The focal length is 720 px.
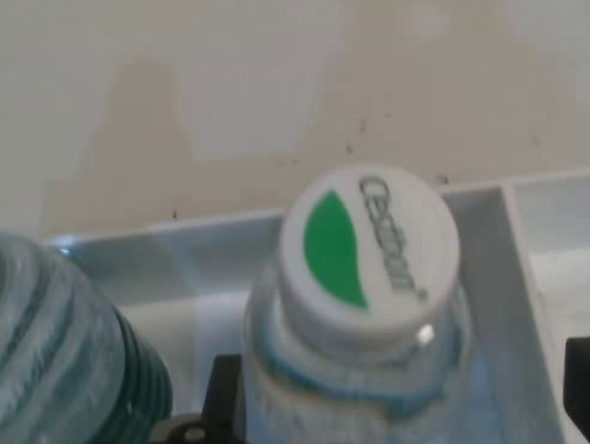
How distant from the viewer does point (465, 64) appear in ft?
1.21

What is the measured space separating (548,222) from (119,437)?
18.3cm

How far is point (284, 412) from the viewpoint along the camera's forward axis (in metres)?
0.19

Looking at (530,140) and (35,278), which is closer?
(35,278)

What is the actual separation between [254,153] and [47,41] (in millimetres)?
132

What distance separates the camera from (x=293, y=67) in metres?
0.37

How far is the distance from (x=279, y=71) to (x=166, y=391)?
6.92 inches

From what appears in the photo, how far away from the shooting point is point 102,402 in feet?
0.69

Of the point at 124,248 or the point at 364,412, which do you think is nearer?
the point at 364,412

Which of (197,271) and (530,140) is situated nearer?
(197,271)

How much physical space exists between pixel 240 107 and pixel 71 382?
0.20 meters

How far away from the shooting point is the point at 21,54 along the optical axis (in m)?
0.39

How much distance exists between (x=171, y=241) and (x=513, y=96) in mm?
189

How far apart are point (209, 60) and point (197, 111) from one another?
3.1 cm

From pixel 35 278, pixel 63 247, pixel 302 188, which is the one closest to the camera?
pixel 35 278

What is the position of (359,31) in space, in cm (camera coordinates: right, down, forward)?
(3.3, -9.8, 38.1)

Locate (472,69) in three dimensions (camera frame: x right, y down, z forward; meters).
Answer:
(0.088, -0.075, 0.367)

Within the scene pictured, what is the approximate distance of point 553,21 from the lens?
1.238 feet

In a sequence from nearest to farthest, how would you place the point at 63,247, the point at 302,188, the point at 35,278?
the point at 35,278 < the point at 63,247 < the point at 302,188

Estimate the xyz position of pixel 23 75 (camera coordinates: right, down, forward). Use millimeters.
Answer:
(-142, -76, 380)

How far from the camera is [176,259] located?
282 millimetres

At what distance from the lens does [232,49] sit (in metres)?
0.38

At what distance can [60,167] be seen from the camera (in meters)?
0.36
